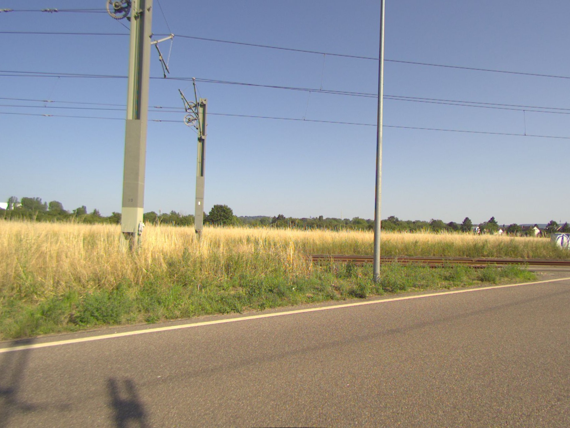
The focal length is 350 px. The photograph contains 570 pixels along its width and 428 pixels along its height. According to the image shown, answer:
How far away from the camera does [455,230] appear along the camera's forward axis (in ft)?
66.9

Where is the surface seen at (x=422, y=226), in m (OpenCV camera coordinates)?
(7.51, 0.66, 18.98)

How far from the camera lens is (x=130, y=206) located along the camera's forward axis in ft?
26.4

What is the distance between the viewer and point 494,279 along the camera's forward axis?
8687 millimetres

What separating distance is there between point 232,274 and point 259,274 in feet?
1.81

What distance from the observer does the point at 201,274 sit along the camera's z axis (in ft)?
23.3

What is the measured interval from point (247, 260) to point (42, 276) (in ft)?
12.5

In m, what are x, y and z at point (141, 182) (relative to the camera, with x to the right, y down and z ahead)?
(-3.33, -0.71, 8.25)

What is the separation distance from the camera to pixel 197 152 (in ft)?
57.0

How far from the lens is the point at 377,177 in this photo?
8.02 m

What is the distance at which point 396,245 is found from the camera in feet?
56.8

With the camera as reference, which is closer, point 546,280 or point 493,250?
point 546,280

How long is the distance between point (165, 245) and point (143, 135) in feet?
8.59

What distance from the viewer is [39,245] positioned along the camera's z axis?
733 cm

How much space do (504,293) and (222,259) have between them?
599cm

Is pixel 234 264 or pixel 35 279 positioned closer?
pixel 35 279

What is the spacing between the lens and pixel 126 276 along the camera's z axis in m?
6.47

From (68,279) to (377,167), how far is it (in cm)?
652

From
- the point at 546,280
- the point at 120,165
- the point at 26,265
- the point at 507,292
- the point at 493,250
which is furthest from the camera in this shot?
the point at 493,250

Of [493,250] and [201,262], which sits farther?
[493,250]

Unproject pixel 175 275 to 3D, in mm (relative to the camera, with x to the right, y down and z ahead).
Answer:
(-2191, 1175, 7048)

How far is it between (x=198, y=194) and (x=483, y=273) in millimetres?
12707

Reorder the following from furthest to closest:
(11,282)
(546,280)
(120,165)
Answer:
(546,280) > (120,165) > (11,282)
